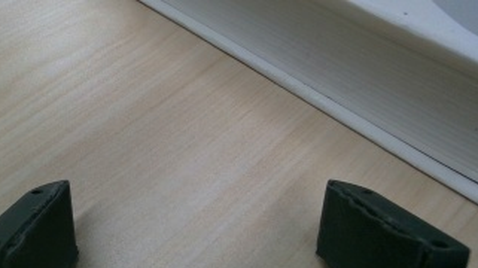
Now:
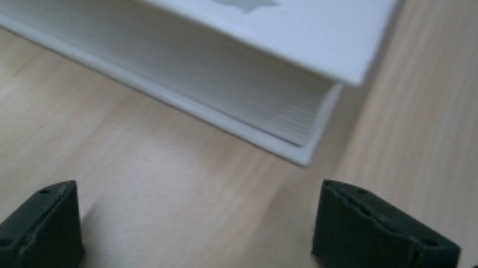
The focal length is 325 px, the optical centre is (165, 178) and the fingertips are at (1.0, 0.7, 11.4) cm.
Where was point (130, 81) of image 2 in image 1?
[317, 101]
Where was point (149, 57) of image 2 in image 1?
[351, 81]
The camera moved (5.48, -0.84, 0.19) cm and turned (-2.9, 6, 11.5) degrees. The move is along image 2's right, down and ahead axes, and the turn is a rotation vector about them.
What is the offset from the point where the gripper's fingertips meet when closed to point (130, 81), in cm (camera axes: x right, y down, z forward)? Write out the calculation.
Same point in image 1: (317, 101)
Lens distortion: small
With the camera's turn undone = (317, 101) rotated by (2.9, -6, -11.5) degrees = (260, 62)
Disparity in x = 260 - 130 = 130 px
Pixels from centre = 260 - 165 = 95 px
Depth = (focal length * move right - pixels from centre * move ahead) / disparity = (325 * 5.48 - 95 * 0.19) / 130 = (1781 - 18.05) / 130 = 1762.95 / 130 = 13.6 cm
Right of the camera = (x - centre x) * depth / focal length = (130 - 165) * 13.6 / 325 = -1.5 cm
Down from the camera = (y - centre y) * depth / focal length = (81 - 178) * 13.6 / 325 = -4.1 cm
Offset = (right, down, depth) - fingertips = (-1.5, -4.1, 13.6) - (1.0, 0.7, 11.4) = (-2.5, -4.8, 2.2) cm
If I closed now, would that point be between the fingertips? no
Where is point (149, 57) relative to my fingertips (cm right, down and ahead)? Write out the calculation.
Same point in image 1: (351, 81)
Lens distortion: small
With the camera's turn undone = (351, 81) rotated by (2.9, -6, -11.5) degrees = (288, 37)
Disparity in x = 288 - 149 = 139 px
Pixels from centre = 288 - 165 = 123 px
Depth = (focal length * move right - pixels from centre * move ahead) / disparity = (325 * 5.48 - 123 * 0.19) / 139 = (1781 - 23.37) / 139 = 1757.63 / 139 = 12.6 cm
Right of the camera = (x - centre x) * depth / focal length = (149 - 165) * 12.6 / 325 = -0.6 cm
Down from the camera = (y - centre y) * depth / focal length = (57 - 178) * 12.6 / 325 = -4.7 cm
Offset = (right, down, depth) - fingertips = (-0.6, -4.7, 12.6) - (1.0, 0.7, 11.4) = (-1.6, -5.4, 1.2) cm
If I closed now, would that point be between the fingertips? no
